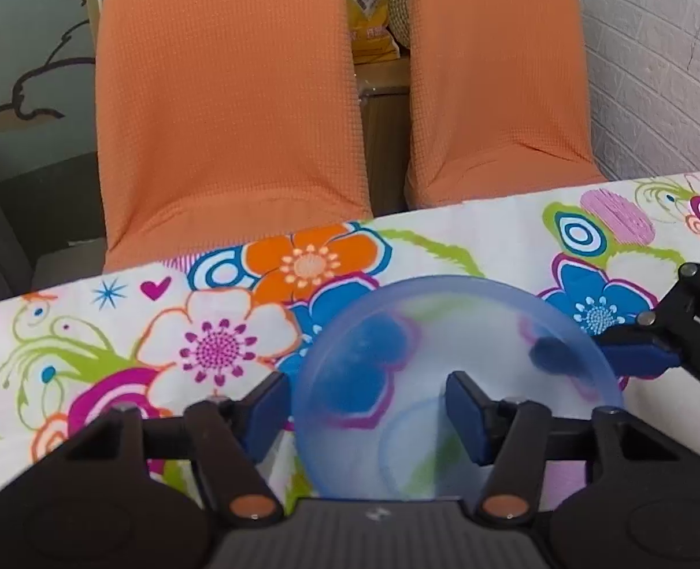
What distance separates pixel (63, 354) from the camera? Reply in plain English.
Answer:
Pixel (63, 354) lies at roughly 0.169 m from the camera.
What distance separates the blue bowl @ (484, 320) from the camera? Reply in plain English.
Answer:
The blue bowl @ (484, 320) lies at roughly 0.145 m from the camera.
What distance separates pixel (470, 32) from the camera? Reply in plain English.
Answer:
Pixel (470, 32) lies at roughly 0.570 m from the camera.
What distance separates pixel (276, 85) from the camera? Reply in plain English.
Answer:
Pixel (276, 85) lies at roughly 0.515 m from the camera.
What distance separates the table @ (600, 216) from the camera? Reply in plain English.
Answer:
The table @ (600, 216) lies at roughly 0.244 m from the camera.
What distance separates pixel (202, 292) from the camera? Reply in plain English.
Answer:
Pixel (202, 292) lies at roughly 0.197 m from the camera.
